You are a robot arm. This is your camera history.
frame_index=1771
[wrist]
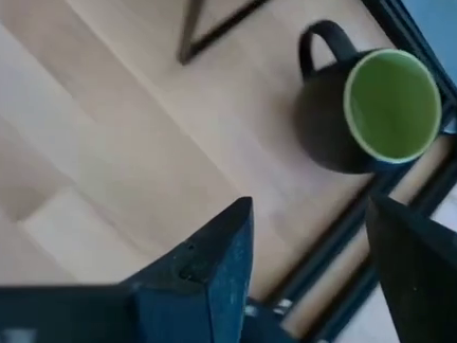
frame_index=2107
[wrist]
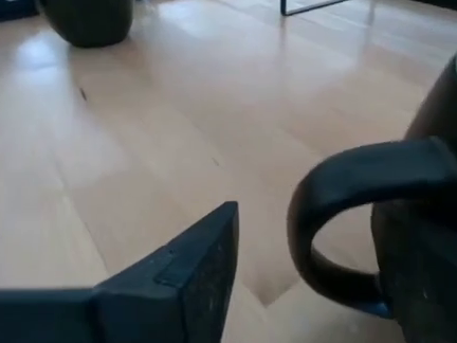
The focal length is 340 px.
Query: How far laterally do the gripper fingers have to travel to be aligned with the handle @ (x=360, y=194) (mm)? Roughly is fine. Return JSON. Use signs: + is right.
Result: {"right_mm": 8}
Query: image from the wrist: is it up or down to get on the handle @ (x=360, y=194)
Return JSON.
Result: {"answer": "up"}
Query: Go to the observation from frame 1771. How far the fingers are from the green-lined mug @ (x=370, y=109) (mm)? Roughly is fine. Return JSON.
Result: {"answer_mm": 211}
